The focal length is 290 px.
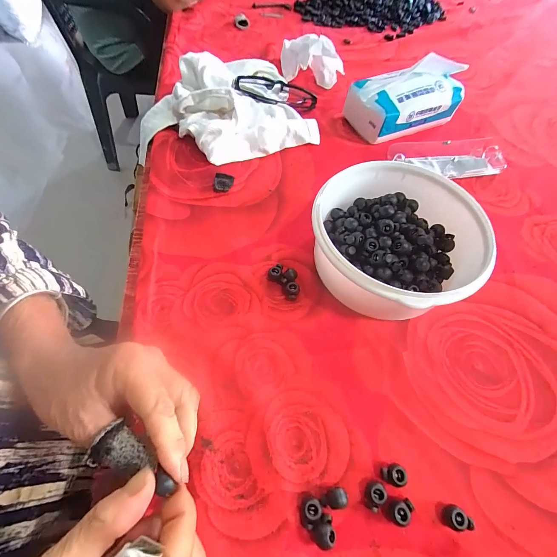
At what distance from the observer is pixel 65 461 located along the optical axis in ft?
0.73

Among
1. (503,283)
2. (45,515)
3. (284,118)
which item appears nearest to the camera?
(45,515)

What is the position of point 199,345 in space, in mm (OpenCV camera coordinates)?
(-74, 63, 267)

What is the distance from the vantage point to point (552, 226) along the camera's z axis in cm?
36.2

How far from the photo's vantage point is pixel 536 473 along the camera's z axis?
0.23 metres

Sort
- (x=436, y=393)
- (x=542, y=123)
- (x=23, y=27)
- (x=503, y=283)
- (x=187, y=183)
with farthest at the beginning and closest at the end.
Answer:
(x=23, y=27)
(x=542, y=123)
(x=187, y=183)
(x=503, y=283)
(x=436, y=393)

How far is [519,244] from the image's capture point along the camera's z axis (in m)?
0.34

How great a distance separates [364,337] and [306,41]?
49.7cm

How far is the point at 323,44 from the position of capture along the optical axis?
0.47 meters

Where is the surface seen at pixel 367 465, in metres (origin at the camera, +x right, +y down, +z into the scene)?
(0.072, 0.152, 0.232)

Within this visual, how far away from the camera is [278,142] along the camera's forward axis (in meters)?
0.41

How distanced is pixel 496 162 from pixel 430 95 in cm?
13.4

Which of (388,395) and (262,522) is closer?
(262,522)

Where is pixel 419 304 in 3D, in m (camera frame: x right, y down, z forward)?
(0.112, 0.021, 0.228)

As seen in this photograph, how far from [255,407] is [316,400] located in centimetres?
5.4

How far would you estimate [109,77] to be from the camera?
0.81 metres

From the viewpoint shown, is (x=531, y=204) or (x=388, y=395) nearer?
(x=388, y=395)

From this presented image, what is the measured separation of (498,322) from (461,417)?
0.363 feet

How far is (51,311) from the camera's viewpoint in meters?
0.24

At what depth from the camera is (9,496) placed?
0.598ft

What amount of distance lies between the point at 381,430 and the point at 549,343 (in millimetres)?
195

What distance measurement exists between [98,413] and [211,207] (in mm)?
248

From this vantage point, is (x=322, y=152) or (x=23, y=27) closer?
(x=322, y=152)
